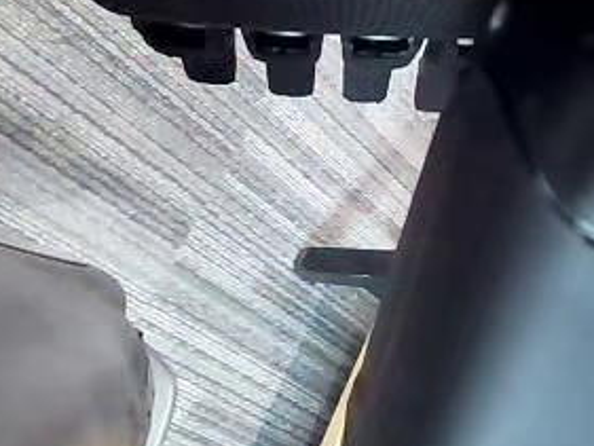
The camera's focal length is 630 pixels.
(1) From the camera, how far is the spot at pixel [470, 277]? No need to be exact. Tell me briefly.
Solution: Around 0.05 m.
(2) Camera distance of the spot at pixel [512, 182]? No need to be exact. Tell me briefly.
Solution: 0.04 m or so.
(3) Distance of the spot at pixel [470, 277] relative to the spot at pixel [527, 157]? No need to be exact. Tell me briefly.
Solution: Best guess: 0.01 m.
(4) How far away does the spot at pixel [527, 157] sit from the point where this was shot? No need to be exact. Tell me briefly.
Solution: Its depth is about 0.04 m.
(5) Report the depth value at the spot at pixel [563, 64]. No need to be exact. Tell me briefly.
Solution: 0.04 m.
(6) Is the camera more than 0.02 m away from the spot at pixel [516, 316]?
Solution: yes
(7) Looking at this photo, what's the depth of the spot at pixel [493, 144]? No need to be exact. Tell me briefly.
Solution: It's roughly 0.04 m from the lens.
